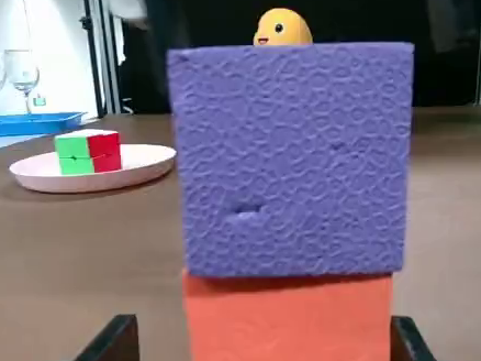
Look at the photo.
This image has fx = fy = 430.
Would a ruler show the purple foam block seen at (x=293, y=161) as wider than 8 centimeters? No.
